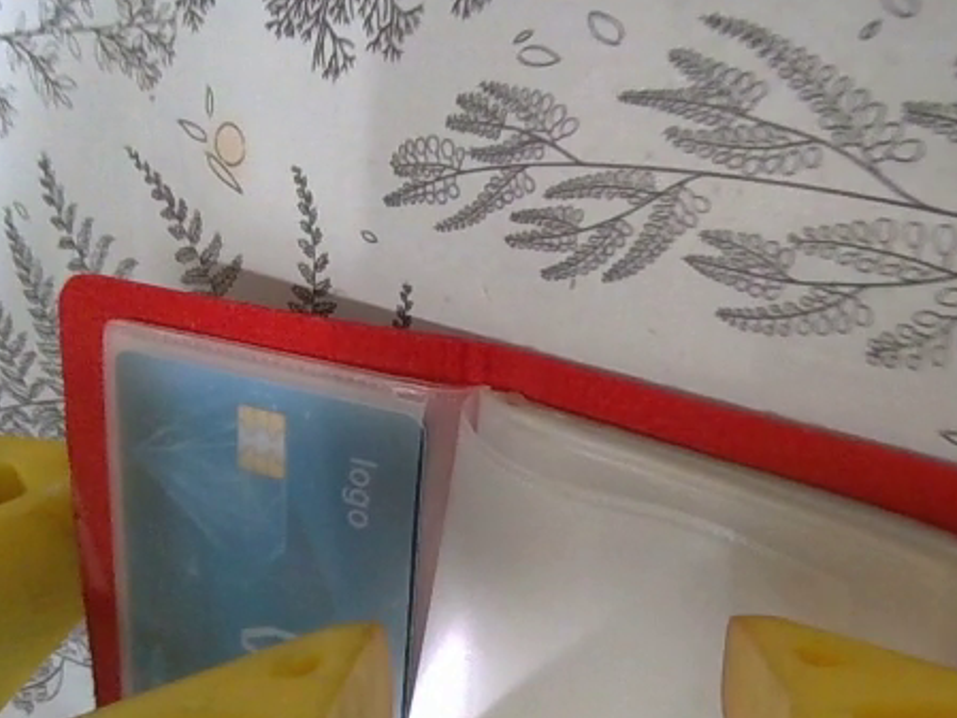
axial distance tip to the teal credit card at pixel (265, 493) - 4.0 centimeters.
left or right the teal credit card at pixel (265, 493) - Left.
